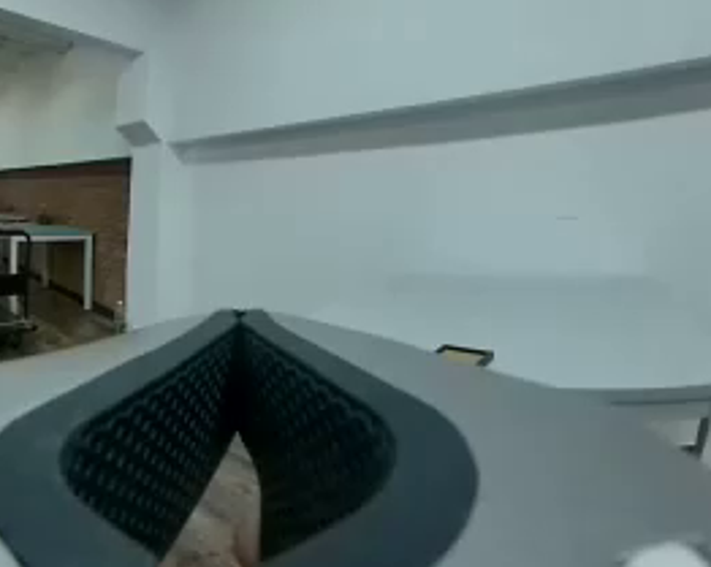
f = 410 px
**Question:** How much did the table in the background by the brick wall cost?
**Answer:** Can't tell from the photo

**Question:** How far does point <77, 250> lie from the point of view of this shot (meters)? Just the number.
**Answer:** 3.42

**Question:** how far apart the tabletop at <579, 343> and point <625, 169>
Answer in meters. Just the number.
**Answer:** 0.63

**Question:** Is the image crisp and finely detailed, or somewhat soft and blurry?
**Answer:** It is somewhat soft and blurry, with little fine detail.

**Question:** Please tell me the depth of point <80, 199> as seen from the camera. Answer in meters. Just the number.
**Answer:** 3.34

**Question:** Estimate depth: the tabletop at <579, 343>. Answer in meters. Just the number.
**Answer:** 1.56

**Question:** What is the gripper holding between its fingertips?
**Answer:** Nothing visible at the tips

